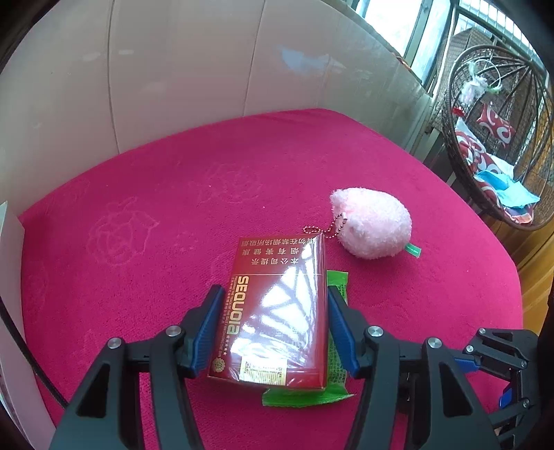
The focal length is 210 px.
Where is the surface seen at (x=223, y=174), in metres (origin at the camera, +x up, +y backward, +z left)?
(0.059, -0.197, 0.049)

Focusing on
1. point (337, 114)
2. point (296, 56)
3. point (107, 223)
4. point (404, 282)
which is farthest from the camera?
point (337, 114)

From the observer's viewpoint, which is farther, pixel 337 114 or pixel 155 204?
pixel 337 114

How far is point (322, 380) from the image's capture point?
7.1 cm

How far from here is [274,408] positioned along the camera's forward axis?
88 mm

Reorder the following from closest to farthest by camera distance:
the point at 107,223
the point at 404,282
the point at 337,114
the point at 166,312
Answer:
the point at 166,312 < the point at 107,223 < the point at 404,282 < the point at 337,114

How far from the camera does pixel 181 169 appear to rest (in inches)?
7.45

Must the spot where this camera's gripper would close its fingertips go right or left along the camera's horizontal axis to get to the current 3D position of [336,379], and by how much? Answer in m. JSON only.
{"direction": "right", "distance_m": 0.033}

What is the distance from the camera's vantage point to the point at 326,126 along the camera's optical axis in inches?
13.18

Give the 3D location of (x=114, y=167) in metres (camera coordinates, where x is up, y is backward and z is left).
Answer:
(0.073, -0.175, 0.172)

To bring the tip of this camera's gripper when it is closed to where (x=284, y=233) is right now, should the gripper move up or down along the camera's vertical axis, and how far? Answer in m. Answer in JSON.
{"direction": "up", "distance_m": 0.036}

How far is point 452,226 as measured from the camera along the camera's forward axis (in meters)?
0.235

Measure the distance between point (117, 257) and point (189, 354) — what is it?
101 mm

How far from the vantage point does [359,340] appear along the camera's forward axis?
2.80 inches

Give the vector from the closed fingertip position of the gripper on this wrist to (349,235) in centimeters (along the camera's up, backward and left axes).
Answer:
(3.4, -1.3, -5.3)

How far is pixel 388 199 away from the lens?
15.3 cm

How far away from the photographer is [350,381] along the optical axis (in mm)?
103

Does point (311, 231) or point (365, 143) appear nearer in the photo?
point (311, 231)

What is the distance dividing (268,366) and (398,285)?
13.4cm

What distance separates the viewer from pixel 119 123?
167 millimetres

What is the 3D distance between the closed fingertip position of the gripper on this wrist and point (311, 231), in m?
0.063

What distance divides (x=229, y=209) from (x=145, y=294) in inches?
3.63

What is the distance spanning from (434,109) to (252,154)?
6.420 ft

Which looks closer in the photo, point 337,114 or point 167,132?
point 167,132

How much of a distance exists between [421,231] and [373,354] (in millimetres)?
203

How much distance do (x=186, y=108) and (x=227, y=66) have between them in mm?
79

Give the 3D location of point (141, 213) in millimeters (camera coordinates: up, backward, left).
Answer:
(17, -148, 107)
